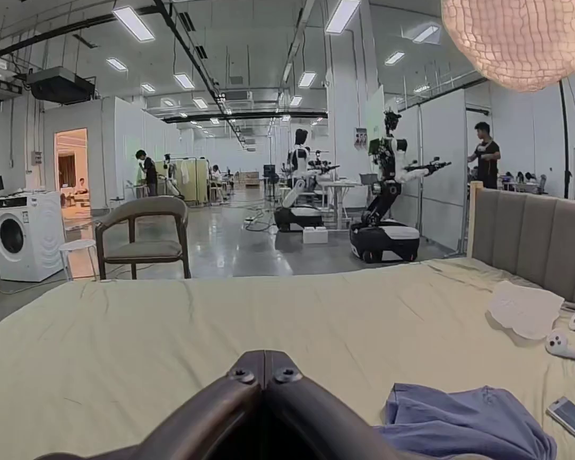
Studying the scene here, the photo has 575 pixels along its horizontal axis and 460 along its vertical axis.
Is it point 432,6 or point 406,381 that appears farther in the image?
point 432,6

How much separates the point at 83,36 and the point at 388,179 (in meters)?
8.584

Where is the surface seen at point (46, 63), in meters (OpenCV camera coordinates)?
(-6.248, -4.417, 5.363)

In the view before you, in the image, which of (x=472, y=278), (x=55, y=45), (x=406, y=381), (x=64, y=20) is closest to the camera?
(x=406, y=381)

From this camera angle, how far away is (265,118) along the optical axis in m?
7.948

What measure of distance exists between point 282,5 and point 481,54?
21.522 feet

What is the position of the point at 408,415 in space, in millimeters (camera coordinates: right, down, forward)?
(228, 341, 460)

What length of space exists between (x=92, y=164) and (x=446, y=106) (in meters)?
7.617

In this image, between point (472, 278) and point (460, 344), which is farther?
point (472, 278)

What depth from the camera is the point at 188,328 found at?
0.804 meters

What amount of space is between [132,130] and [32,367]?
7.933 metres

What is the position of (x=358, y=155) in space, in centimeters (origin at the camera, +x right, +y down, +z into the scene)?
(157.1, -161.5, 633.8)

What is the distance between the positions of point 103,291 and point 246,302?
23.71 inches

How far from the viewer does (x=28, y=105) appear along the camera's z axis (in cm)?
532.2

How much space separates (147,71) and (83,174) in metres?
3.525

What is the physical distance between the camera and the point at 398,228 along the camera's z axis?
298.5cm

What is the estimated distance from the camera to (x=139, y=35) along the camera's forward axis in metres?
3.984

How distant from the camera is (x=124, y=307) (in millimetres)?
915

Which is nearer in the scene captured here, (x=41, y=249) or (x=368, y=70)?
(x=41, y=249)

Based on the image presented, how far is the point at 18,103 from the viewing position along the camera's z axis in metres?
5.143

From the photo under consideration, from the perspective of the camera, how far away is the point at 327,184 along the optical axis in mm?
4202

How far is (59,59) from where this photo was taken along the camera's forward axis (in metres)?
5.544

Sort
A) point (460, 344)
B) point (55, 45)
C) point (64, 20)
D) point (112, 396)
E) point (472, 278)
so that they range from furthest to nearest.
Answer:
point (55, 45) → point (64, 20) → point (472, 278) → point (460, 344) → point (112, 396)
